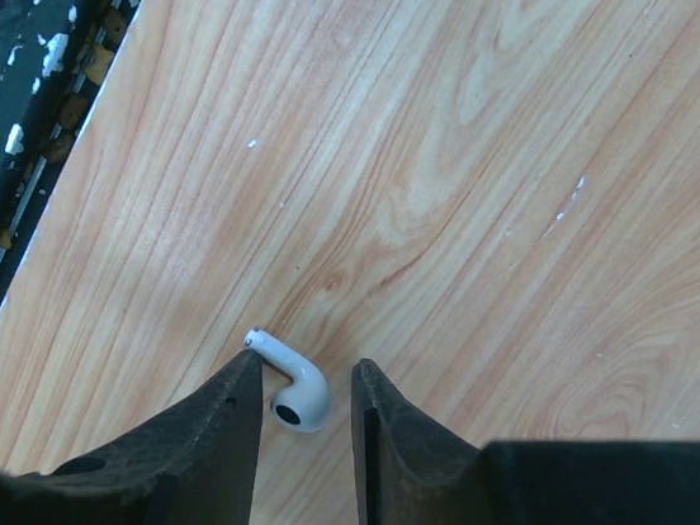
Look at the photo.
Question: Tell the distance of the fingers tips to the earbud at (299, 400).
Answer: ~0.009 meters

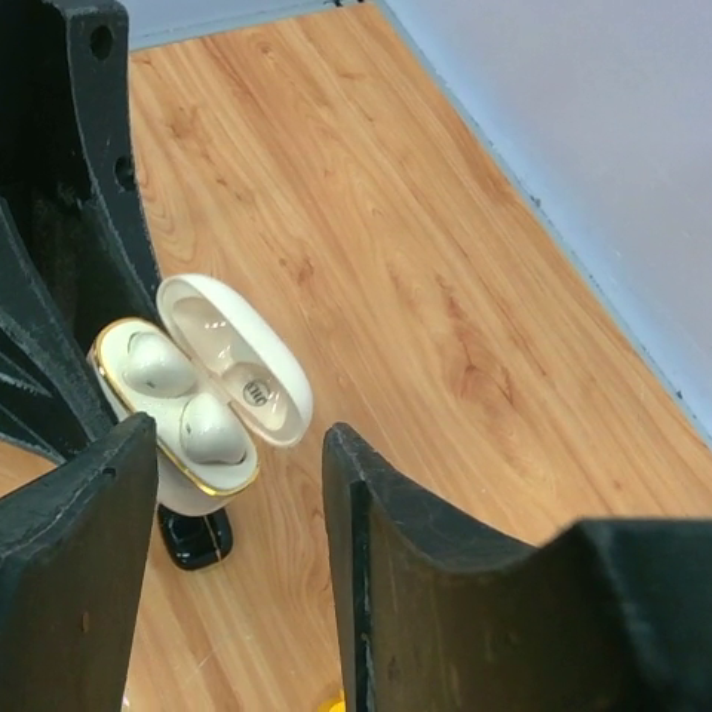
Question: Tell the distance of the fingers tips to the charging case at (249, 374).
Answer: ~0.017 meters

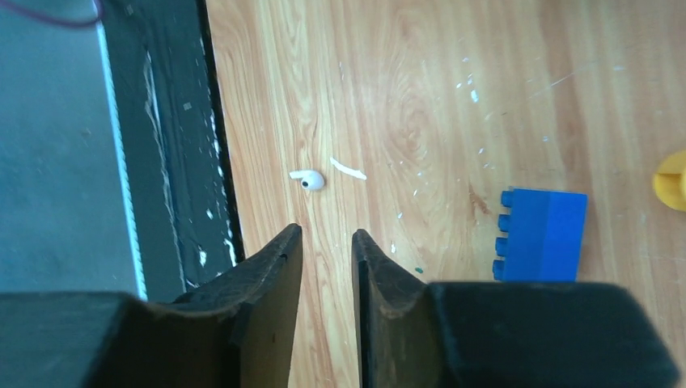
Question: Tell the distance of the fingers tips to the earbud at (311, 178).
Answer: ~0.136 meters

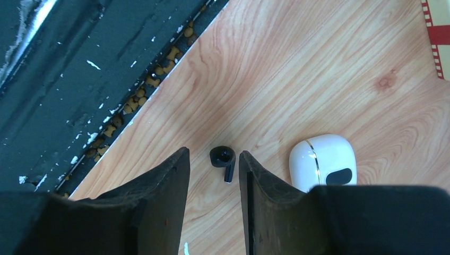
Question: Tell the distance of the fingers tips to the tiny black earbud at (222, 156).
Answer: ~0.012 meters

